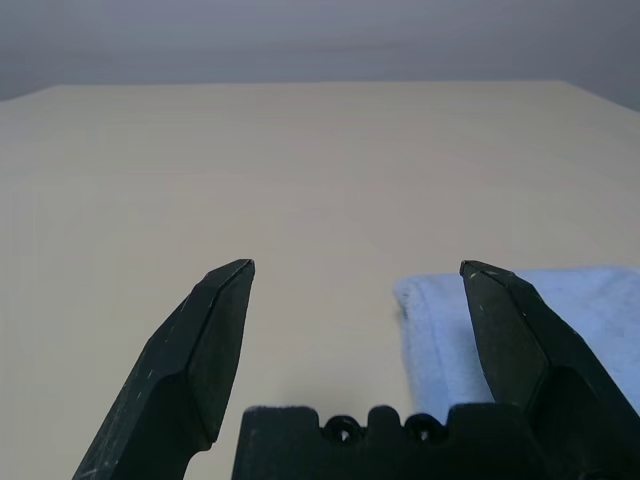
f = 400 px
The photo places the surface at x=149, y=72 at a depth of 74.3 centimeters.
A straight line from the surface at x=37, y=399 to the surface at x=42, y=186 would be 30.2 centimeters long.
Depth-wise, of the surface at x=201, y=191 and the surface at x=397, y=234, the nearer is the surface at x=397, y=234.
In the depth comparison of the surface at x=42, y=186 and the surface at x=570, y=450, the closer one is the surface at x=570, y=450.
